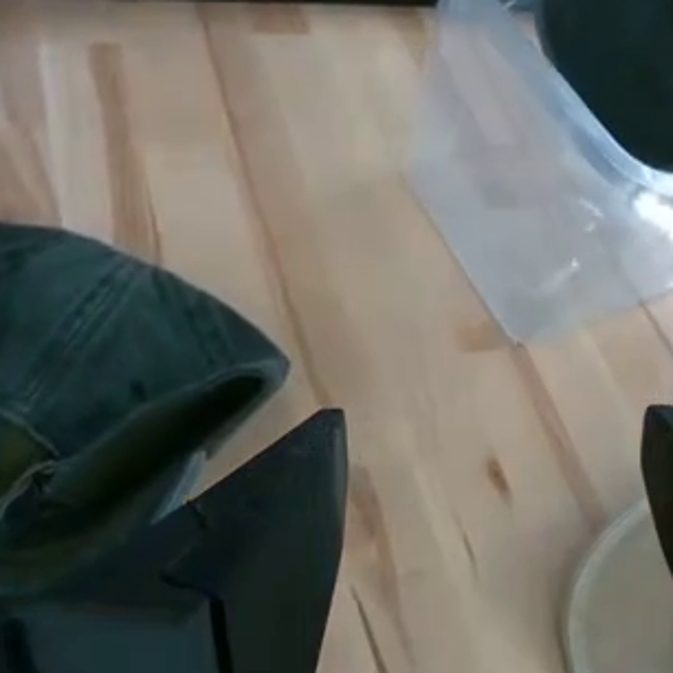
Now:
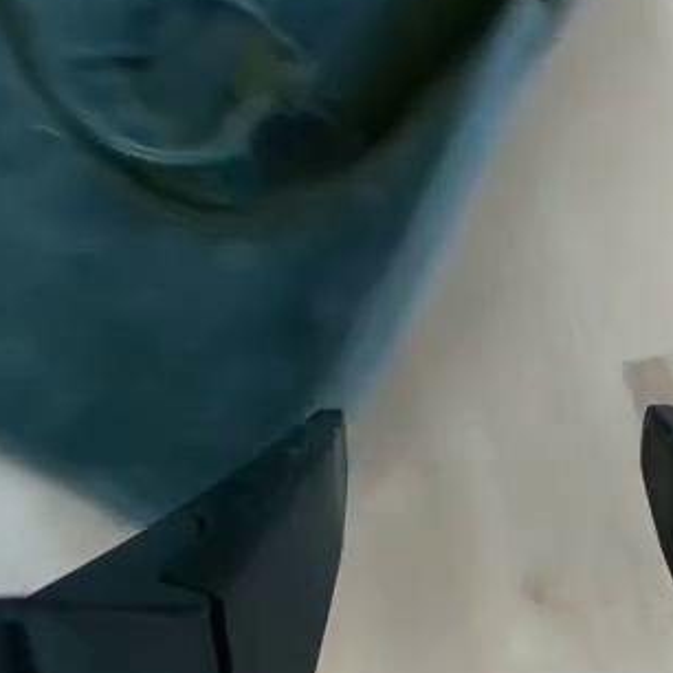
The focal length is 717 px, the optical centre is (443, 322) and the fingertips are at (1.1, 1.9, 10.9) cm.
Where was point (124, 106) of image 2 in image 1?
out of view
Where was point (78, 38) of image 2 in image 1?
out of view
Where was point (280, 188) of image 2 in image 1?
[23, 546]
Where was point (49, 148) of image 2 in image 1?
out of view
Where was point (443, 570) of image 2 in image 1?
out of view
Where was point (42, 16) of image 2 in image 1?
out of view
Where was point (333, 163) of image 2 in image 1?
[67, 529]
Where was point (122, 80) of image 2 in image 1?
out of view
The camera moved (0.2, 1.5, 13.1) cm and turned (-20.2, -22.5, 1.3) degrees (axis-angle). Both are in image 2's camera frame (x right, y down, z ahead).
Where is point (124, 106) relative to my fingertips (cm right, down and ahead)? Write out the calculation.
Match in image 1: out of view, so can't triangulate
Estimated depth ≈ 18.6 cm
Right of the camera = (x - centre x) * depth / focal length = (124 - 443) * 18.6 / 717 = -8.3 cm
Down from the camera = (y - centre y) * depth / focal length = (106 - 322) * 18.6 / 717 = -5.6 cm
Offset = (right, down, depth) - fingertips = (-8.3, -5.6, 18.6) - (1.1, 1.9, 10.9) = (-9.4, -7.5, 7.7) cm
Would the fingertips close on that exact spot? no
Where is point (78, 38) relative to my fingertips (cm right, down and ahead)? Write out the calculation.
Match in image 1: out of view, so can't triangulate
Estimated depth ≈ 18.4 cm
Right of the camera ≈ -9.5 cm
Down from the camera ≈ -7.4 cm
Offset = (right, down, depth) - fingertips = (-9.5, -7.4, 18.4) - (1.1, 1.9, 10.9) = (-10.6, -9.3, 7.5) cm
Would the fingertips close on that exact spot? no
